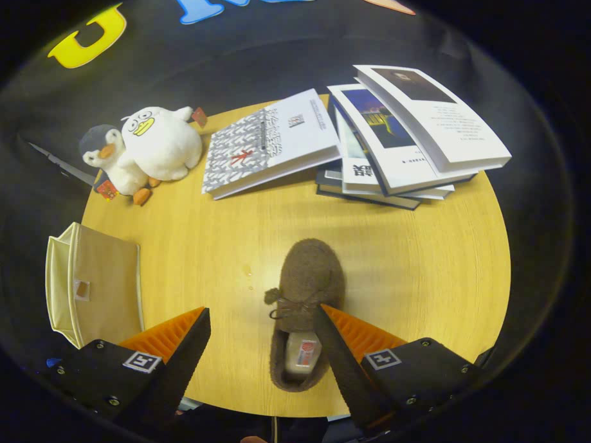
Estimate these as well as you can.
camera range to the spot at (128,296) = 28.9 cm.
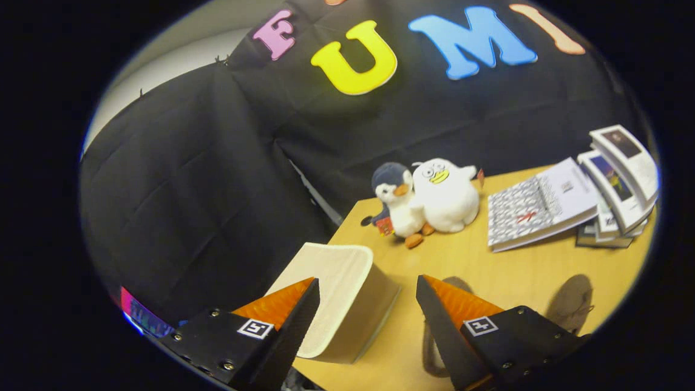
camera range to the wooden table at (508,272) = 24.0 cm.
